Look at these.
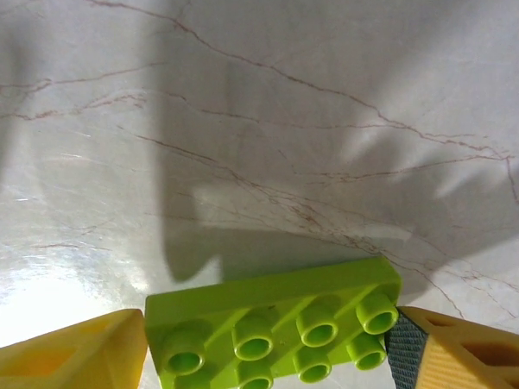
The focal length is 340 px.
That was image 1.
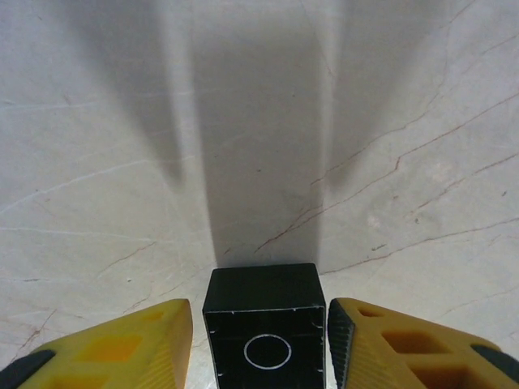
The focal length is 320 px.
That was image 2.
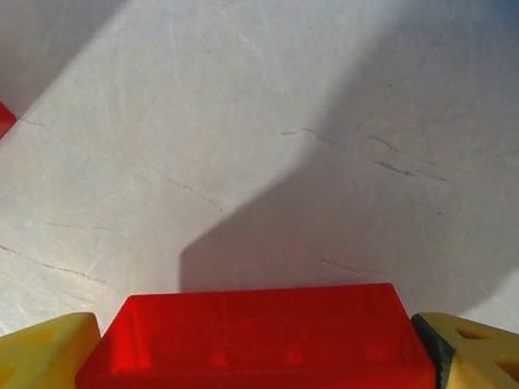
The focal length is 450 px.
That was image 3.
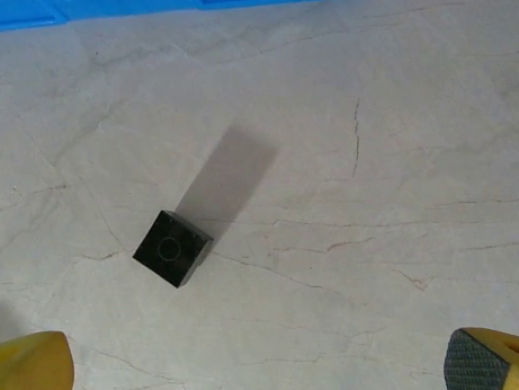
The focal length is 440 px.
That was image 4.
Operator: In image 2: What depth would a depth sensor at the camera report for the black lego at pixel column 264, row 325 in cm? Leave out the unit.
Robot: 8.4
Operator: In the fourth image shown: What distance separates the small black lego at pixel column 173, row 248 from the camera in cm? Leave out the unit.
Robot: 24.8
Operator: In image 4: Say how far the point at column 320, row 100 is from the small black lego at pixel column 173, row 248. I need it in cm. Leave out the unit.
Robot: 12.3
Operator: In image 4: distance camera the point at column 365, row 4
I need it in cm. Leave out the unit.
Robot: 26.6
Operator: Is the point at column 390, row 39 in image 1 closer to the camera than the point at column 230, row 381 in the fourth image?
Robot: yes
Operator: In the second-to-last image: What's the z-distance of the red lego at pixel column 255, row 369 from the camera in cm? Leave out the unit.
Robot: 8.6
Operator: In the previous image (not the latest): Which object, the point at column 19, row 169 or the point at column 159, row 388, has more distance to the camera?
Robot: point at column 19, row 169
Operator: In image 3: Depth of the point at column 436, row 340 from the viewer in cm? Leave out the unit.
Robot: 8.4
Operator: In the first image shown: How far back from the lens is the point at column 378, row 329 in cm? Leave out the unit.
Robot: 8.3
